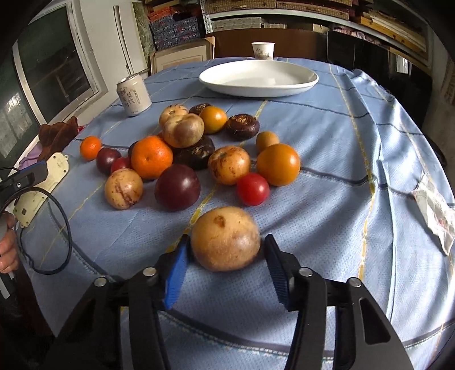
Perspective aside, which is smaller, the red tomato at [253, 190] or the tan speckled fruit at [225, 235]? the red tomato
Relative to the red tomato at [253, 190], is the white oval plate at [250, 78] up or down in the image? up
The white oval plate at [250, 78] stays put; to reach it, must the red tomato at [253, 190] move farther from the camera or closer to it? farther
